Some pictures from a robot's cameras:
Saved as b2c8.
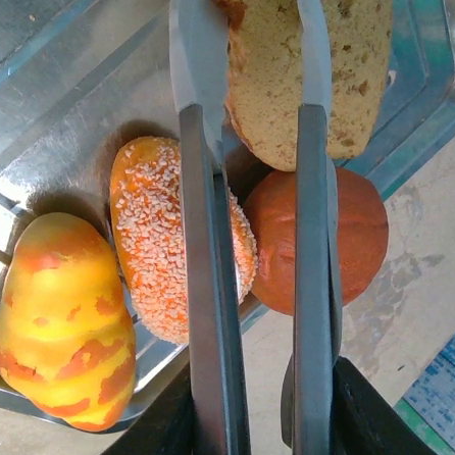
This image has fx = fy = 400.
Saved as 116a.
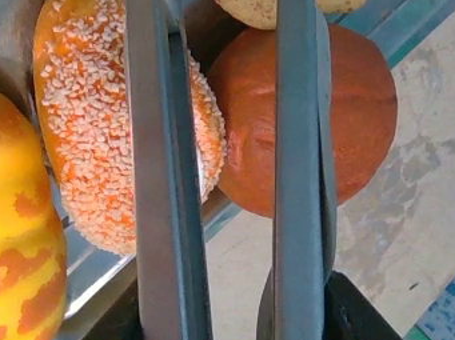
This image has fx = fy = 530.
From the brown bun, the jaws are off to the left as seen in the photo.
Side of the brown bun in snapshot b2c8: right.
